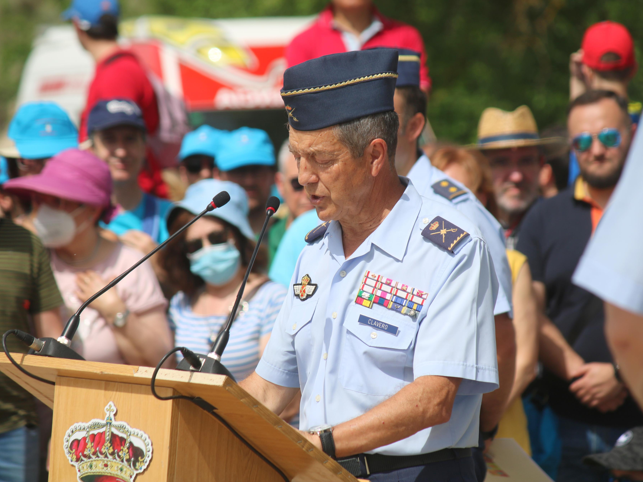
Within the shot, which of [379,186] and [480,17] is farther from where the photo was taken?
[480,17]

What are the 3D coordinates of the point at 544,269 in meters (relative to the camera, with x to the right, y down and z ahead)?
(1.30, 0.17, 8.41)

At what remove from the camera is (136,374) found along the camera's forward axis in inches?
145

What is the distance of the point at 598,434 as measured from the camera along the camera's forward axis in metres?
7.88

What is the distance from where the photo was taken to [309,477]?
13.5ft

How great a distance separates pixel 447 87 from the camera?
2038 cm

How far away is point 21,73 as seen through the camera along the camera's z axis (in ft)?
125

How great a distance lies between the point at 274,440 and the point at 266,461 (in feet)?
1.47

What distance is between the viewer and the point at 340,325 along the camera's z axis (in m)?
4.47

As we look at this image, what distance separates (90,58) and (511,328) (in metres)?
13.6

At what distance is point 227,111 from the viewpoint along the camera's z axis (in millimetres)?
17714

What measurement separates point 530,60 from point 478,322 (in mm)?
13423

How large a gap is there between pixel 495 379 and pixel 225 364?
3.34 meters

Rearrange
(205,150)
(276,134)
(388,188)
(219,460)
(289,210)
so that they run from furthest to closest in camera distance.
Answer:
(276,134) > (205,150) > (289,210) > (388,188) > (219,460)

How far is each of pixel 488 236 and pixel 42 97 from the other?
530 inches

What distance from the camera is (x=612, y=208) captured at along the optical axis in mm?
2911

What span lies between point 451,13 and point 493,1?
831 millimetres

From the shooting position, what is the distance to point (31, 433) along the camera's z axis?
7134 mm

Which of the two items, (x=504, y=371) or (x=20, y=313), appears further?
(x=20, y=313)

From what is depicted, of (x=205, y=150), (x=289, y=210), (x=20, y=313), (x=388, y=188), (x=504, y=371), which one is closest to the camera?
(x=388, y=188)

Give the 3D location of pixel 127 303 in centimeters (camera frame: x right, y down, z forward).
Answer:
(-103, 33, 769)

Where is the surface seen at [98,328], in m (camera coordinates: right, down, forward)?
(-1.16, 0.46, 7.56)

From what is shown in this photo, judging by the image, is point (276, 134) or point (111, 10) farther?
point (276, 134)
